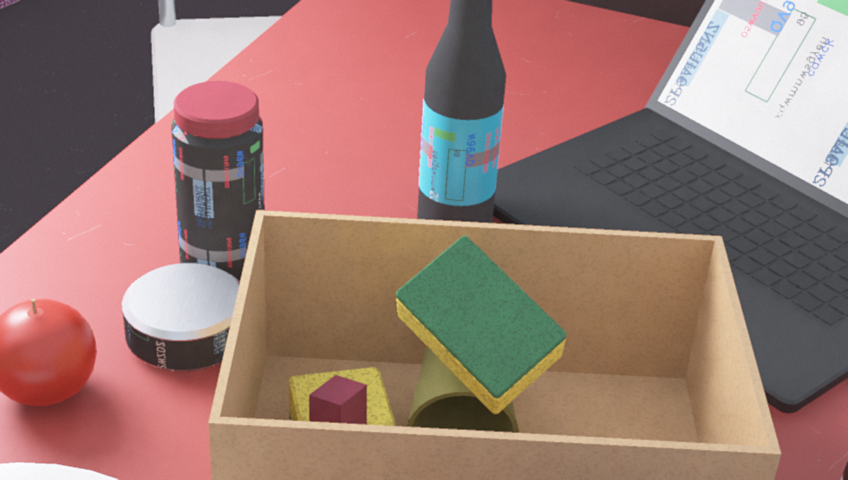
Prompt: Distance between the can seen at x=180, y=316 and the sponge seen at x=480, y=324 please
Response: 23.2 cm

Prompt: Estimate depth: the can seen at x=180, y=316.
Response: 91.2 cm

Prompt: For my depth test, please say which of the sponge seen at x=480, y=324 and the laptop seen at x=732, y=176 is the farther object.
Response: the laptop

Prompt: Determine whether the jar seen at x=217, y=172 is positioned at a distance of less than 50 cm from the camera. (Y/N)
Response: N

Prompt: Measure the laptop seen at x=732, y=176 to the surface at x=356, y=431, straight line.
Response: 54.5 cm

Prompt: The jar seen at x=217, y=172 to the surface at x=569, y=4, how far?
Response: 61.8 cm

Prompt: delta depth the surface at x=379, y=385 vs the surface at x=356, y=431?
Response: 15.3 cm

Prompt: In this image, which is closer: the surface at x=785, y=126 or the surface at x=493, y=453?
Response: the surface at x=493, y=453

